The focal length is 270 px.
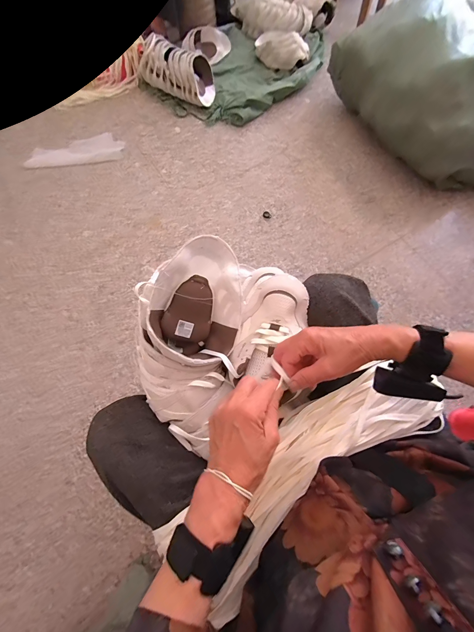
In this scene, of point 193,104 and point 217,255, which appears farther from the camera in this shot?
point 193,104

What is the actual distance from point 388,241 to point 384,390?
83.3cm

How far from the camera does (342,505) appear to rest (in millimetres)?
267

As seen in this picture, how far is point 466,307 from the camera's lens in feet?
2.864

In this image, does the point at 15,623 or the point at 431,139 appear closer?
the point at 15,623

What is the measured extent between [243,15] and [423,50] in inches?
41.21

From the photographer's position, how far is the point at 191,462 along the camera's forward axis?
413 millimetres

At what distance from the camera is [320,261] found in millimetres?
957

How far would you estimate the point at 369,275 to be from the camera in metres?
0.924

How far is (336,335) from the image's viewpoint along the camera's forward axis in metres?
0.318

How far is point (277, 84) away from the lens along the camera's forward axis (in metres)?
1.205

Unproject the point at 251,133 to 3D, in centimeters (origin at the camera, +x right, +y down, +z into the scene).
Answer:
(6.1, -79.7, 118.0)

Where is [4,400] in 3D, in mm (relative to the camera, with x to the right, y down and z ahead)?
(-690, 250, 800)

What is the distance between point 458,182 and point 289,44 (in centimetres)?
92.7

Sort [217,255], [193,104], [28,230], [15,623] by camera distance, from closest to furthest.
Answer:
[217,255]
[15,623]
[28,230]
[193,104]

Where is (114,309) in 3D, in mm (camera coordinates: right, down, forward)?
(-417, -22, 923)

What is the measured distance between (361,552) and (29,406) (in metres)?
0.925

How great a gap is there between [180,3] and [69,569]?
2174 millimetres

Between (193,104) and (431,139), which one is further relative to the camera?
(193,104)

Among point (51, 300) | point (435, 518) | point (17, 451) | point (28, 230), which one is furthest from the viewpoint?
point (28, 230)

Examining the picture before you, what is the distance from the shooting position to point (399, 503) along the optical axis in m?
0.264

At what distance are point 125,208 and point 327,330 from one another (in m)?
1.017

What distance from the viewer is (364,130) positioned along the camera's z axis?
1136mm
